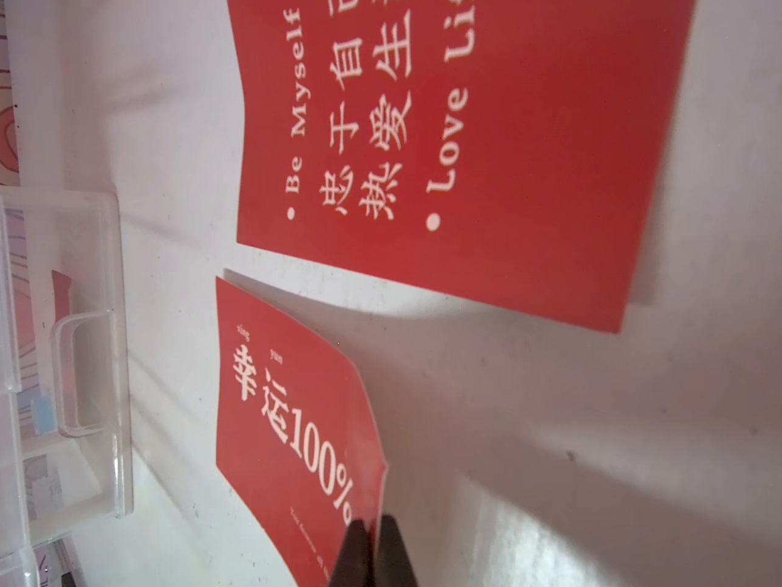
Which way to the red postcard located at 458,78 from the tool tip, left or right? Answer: Right for the red postcard located at 458,78.
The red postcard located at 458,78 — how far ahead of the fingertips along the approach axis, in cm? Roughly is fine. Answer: Looks like 5 cm.
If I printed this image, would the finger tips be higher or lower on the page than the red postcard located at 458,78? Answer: In the image, the finger tips appear lower than the red postcard located at 458,78.
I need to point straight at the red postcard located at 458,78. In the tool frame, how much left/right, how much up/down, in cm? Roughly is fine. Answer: The gripper should go 2 cm right and 9 cm up.
